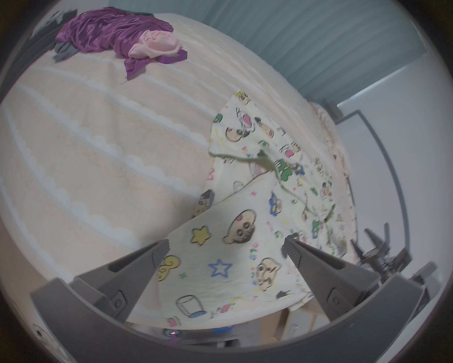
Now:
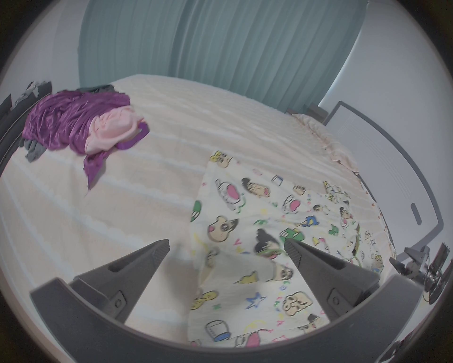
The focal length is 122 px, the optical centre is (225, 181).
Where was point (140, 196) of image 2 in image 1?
[175, 95]
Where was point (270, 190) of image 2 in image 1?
[274, 134]
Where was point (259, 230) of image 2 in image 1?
[261, 150]
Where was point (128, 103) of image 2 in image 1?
[171, 32]
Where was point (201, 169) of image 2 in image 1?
[226, 97]
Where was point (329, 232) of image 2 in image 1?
[310, 189]
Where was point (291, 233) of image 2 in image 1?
[282, 165]
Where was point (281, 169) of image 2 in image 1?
[286, 128]
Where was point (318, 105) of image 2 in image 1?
[337, 105]
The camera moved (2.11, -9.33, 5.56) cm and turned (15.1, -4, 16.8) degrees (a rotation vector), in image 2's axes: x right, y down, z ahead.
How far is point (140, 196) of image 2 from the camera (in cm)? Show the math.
Match in image 1: (175, 95)
Lens distortion: too large to triangulate
Depth by eye: about 16.0 cm
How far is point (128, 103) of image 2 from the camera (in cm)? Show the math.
Match in image 1: (171, 32)
Lens distortion: too large to triangulate
Depth by eye: about 25.6 cm
